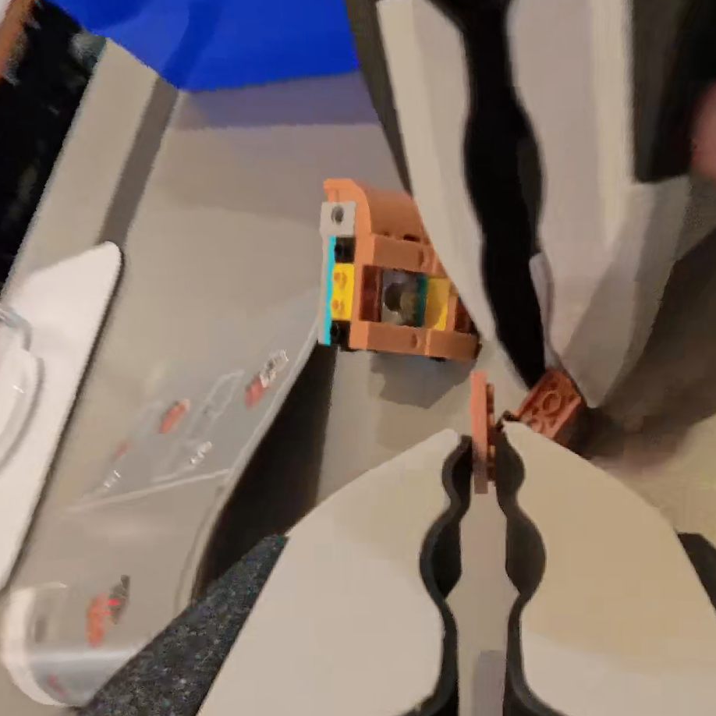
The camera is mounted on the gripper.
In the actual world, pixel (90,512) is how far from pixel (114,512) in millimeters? 20 millimeters
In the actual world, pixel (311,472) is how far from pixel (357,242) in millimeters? 86 millimeters
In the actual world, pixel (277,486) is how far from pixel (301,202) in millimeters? 143 millimeters
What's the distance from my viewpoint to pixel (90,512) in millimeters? 268 millimeters
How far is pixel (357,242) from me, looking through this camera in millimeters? 200 millimeters
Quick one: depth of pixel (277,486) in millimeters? 246 millimeters
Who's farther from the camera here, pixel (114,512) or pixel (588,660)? pixel (114,512)
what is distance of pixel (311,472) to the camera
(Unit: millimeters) 236 millimeters
